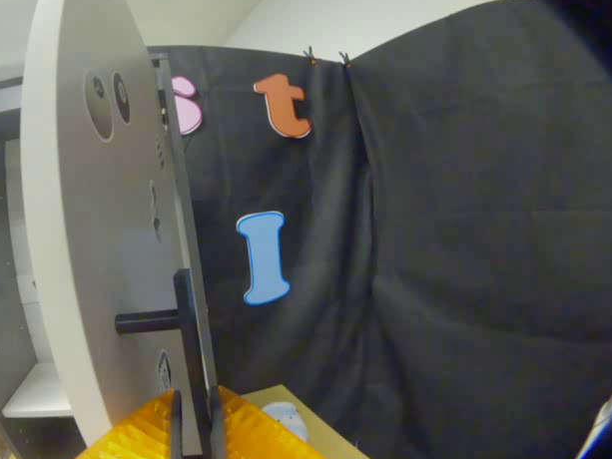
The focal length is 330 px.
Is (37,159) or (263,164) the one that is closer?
(37,159)

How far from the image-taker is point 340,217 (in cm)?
97.3

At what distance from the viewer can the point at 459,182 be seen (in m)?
0.796

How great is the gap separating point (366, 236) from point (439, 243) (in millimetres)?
261

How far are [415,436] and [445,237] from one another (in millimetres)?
752

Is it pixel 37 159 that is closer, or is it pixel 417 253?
pixel 37 159

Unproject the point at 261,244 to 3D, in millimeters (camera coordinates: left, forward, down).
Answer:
(117, 856, 46)

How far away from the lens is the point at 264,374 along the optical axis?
85.7 centimetres

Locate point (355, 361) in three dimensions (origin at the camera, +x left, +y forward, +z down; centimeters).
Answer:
(-20.3, 105.0, 50.6)

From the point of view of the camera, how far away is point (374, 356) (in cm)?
106.3

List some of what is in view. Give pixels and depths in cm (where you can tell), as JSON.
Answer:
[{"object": "cabinet door", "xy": [87, 223]}, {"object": "light shelf", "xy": [39, 396], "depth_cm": 33.1}]

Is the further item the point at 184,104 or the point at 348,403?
the point at 348,403

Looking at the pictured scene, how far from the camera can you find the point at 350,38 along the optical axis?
113.5cm

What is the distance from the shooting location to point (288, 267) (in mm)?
900

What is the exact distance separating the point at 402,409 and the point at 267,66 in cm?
134.1

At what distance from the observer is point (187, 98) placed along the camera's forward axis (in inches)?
29.94

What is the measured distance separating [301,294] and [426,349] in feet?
1.466

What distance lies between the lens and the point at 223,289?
79.7 centimetres
